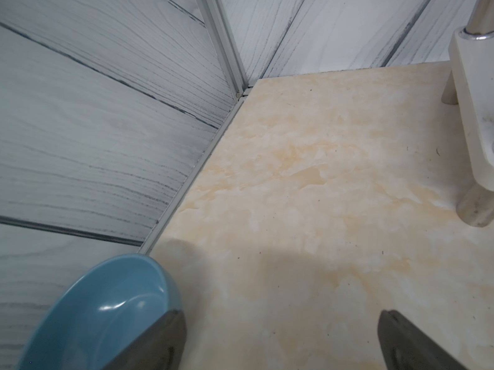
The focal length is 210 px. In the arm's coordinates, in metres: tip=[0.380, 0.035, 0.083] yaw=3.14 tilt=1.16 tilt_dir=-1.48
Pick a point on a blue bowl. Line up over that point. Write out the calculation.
Blue bowl: at (124, 293)
Where the gripper would land: (297, 341)
Gap right in the image ~ -0.157 m
Gap up in the image ~ 0.038 m
Image right, in the arm's axes = (cos(yaw), sin(yaw)) = (cos(3.14), sin(3.14)) = (-1.000, 0.002)
Image up, in the arm's axes = (-sin(yaw), cos(yaw)) = (-0.002, -1.000)
Move = gap right * image right + gap up * image up = -0.157 * (-1.000, 0.002) + 0.038 * (-0.002, -1.000) = (0.157, -0.038) m
Target = tip + move = (0.380, 0.035) + (0.157, -0.038) = (0.537, -0.003) m
Distance to move = sqrt(0.157**2 + (-0.038)**2) = 0.162 m
Lined up before moving (within 0.02 m)? 0.162 >= 0.02, so no
